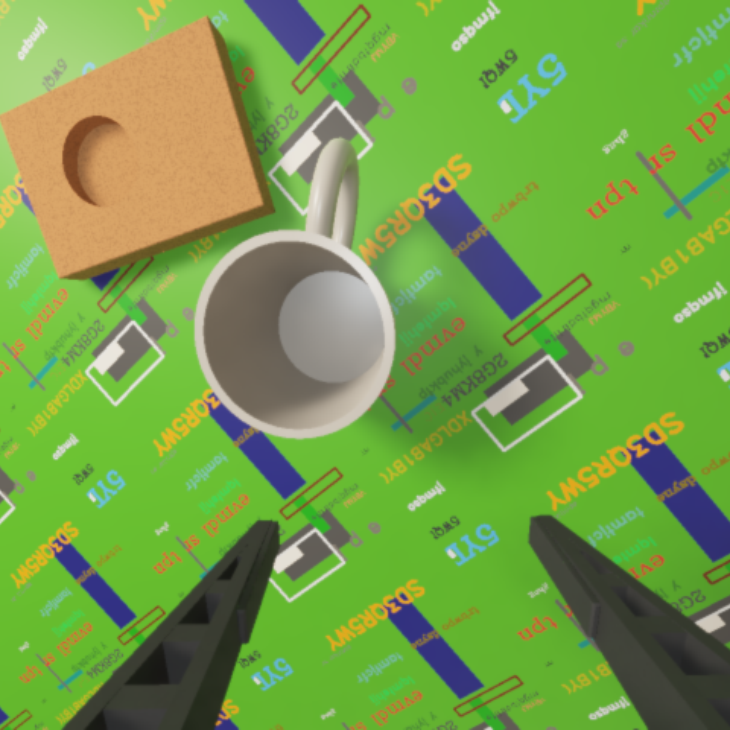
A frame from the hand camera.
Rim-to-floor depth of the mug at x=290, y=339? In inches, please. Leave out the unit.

2.4

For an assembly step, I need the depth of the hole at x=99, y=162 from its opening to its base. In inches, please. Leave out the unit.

0.3

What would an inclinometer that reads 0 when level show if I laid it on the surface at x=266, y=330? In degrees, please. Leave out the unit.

84

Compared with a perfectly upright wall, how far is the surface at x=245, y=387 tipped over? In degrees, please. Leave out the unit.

3

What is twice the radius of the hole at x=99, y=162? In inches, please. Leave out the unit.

1.6

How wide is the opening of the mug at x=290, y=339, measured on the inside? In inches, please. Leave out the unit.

2.6

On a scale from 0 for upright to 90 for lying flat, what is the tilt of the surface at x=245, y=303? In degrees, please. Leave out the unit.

4

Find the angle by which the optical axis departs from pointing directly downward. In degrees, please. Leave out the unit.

13

